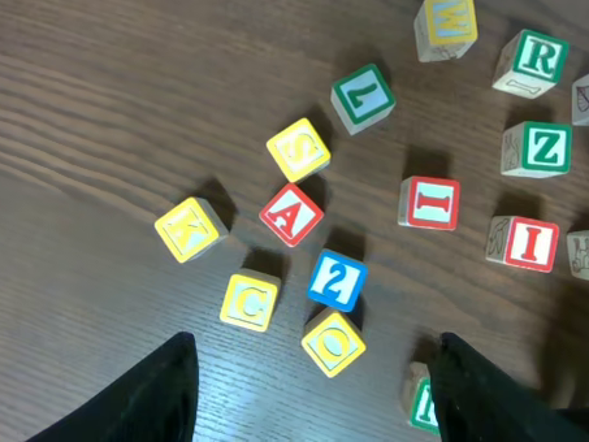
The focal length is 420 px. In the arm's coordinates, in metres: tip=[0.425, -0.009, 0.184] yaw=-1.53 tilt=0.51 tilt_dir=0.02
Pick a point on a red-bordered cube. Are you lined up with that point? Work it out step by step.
Red-bordered cube: at (291, 213)
Where the gripper would land: (306, 274)
Offset right in the image ≈ -0.008 m
Offset up in the image ≈ 0.039 m
Image right, in the arm's axes = (cos(yaw), sin(yaw)) = (cos(-1.53), sin(-1.53)) = (0.041, -0.999)
Image up, in the arm's axes = (-sin(yaw), cos(yaw)) = (0.999, 0.041)
Move = offset right * image right + offset up * image up = -0.008 * (0.041, -0.999) + 0.039 * (0.999, 0.041) = (0.039, 0.010) m
Goal = tip + move = (0.425, -0.009) + (0.039, 0.010) = (0.464, 0.001) m
Distance to move = sqrt(0.039^2 + 0.010^2) = 0.040 m
Lined up (within 0.02 m)? 0.040 >= 0.02, so no
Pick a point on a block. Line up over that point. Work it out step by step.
Block: at (532, 59)
Where the gripper would land: (306, 274)
Offset right in the image ≈ 0.139 m
Offset up in the image ≈ 0.135 m
Image right, in the arm's axes = (cos(yaw), sin(yaw)) = (cos(-1.53), sin(-1.53)) = (0.041, -0.999)
Image up, in the arm's axes = (-sin(yaw), cos(yaw)) = (0.999, 0.041)
Move = offset right * image right + offset up * image up = 0.139 * (0.041, -0.999) + 0.135 * (0.999, 0.041) = (0.141, -0.133) m
Goal = tip + move = (0.425, -0.009) + (0.141, -0.133) = (0.566, -0.142) m
Distance to move = sqrt(0.141^2 + (-0.133)^2) = 0.194 m
Already lined up (within 0.02 m)? 0.194 >= 0.02, so no
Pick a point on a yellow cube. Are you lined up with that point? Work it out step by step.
Yellow cube: at (301, 154)
Where the gripper would land: (306, 274)
Offset right in the image ≈ -0.004 m
Offset up in the image ≈ 0.075 m
Image right, in the arm's axes = (cos(yaw), sin(yaw)) = (cos(-1.53), sin(-1.53)) = (0.041, -0.999)
Image up, in the arm's axes = (-sin(yaw), cos(yaw)) = (0.999, 0.041)
Move = offset right * image right + offset up * image up = -0.004 * (0.041, -0.999) + 0.075 * (0.999, 0.041) = (0.075, 0.007) m
Goal = tip + move = (0.425, -0.009) + (0.075, 0.007) = (0.500, -0.002) m
Distance to move = sqrt(0.075^2 + 0.007^2) = 0.075 m
Lined up (within 0.02 m)? 0.075 >= 0.02, so no
